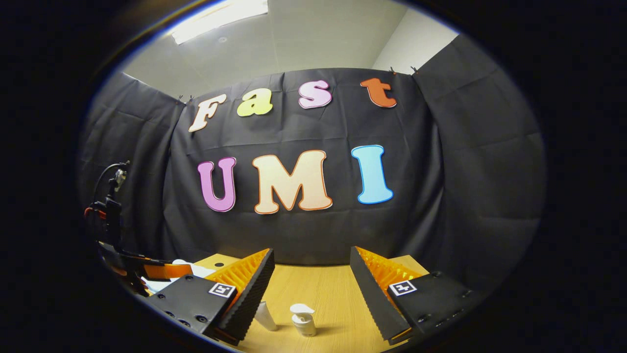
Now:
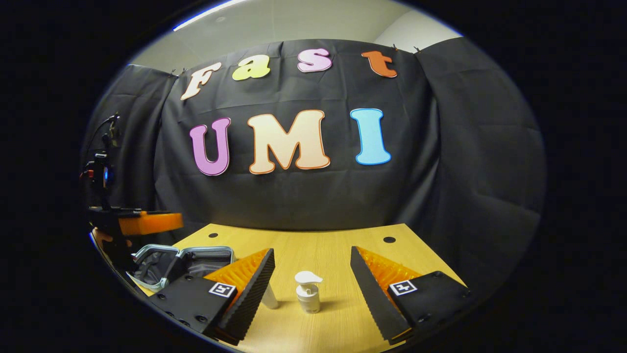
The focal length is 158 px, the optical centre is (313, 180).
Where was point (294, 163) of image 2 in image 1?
[297, 204]
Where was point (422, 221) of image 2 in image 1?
[427, 252]
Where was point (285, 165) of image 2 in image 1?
[288, 207]
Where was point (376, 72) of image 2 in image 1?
[375, 103]
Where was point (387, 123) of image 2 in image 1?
[388, 159]
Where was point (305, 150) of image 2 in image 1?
[308, 191]
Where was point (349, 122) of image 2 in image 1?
[350, 161]
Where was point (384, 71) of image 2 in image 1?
[383, 101]
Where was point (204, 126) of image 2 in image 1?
[211, 163]
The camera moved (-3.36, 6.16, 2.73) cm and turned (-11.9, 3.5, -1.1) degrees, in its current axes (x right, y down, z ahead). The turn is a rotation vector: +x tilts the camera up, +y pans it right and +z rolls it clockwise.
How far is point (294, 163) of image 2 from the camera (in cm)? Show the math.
Same point in image 1: (297, 204)
Lens distortion: small
With the camera's turn undone = (297, 204) rotated by (11.9, -3.5, 1.1) degrees = (287, 171)
Disparity in y = 171 - 163 = 8 px, too small to triangulate
Estimated depth ≈ 74.6 cm
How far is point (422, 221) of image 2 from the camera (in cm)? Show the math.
Same point in image 1: (427, 252)
Lens distortion: too large to triangulate
Estimated depth ≈ 79.5 cm
